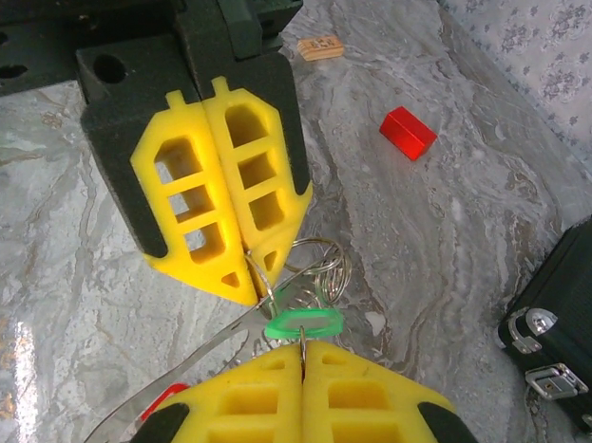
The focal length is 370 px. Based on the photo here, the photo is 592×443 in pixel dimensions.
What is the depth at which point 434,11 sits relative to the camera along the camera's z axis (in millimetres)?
680

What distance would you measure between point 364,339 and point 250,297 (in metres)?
0.23

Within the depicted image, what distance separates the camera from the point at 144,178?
3.31 inches

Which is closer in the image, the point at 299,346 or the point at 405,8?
the point at 299,346

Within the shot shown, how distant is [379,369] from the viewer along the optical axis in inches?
2.98

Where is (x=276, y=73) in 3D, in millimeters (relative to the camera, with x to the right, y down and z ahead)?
(-5, -38, 94)

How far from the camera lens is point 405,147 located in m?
0.45

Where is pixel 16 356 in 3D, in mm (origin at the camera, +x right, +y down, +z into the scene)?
(-197, 95, 260)

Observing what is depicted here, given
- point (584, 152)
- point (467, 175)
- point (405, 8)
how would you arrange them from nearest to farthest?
1. point (467, 175)
2. point (584, 152)
3. point (405, 8)

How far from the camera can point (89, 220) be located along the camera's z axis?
0.32 metres

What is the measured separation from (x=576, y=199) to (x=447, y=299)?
0.27 m

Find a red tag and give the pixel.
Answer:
[161, 401]

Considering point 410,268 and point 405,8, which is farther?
point 405,8

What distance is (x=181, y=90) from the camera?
0.08 m

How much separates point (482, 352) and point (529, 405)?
55 mm

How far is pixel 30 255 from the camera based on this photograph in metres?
0.30

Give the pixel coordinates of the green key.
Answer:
(304, 323)

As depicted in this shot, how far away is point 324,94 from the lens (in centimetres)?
48.3

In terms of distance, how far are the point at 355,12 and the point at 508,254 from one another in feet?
1.51
